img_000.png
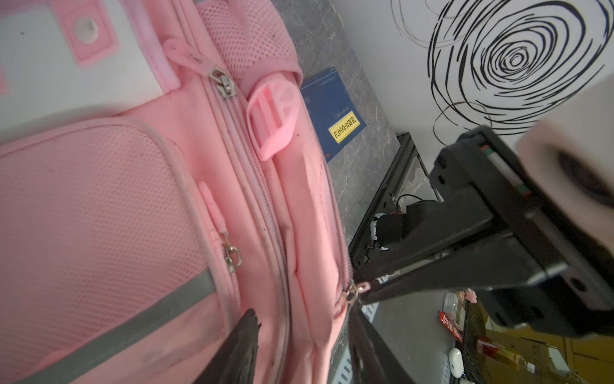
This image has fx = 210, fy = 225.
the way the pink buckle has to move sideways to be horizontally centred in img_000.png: right.
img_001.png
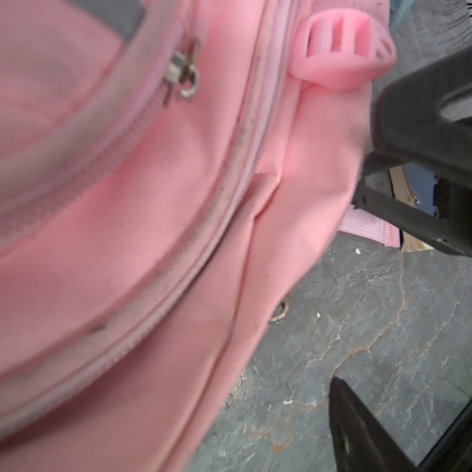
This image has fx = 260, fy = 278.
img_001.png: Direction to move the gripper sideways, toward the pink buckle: right.
